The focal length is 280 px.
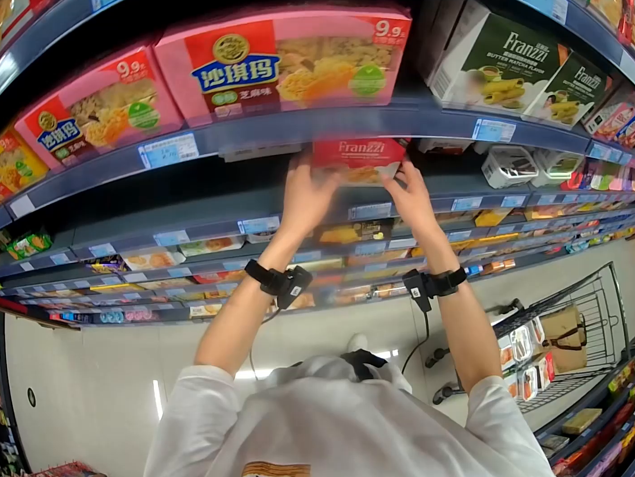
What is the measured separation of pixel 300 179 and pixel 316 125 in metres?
0.225

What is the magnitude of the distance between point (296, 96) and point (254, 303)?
272 mm

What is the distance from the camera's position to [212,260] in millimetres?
729

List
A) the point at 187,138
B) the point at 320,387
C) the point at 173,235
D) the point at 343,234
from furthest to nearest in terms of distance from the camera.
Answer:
the point at 343,234, the point at 173,235, the point at 320,387, the point at 187,138

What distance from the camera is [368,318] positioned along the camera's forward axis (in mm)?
1405

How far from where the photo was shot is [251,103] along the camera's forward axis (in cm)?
27.4

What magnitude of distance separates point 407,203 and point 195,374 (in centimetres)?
39.3

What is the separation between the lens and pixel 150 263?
2.205ft

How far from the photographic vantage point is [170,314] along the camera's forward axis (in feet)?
4.108

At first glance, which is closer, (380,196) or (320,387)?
(320,387)

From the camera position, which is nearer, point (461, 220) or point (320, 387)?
point (320, 387)

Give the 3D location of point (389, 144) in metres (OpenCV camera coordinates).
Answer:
(0.116, -0.155, 0.423)

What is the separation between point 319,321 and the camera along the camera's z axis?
137.8 cm

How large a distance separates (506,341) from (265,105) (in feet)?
3.921

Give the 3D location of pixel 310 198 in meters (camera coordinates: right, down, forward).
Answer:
(-0.010, -0.056, 0.393)

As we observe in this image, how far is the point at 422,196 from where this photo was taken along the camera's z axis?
0.405 m

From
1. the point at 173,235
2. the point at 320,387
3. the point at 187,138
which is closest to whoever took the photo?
the point at 187,138

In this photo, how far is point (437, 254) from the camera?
38.6cm

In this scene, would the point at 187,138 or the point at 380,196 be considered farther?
the point at 380,196

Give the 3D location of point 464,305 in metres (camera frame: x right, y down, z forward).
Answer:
(0.219, 0.098, 0.363)

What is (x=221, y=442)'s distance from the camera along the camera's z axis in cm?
22.9

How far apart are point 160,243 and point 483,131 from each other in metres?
0.631

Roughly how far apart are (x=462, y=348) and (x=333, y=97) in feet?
1.275
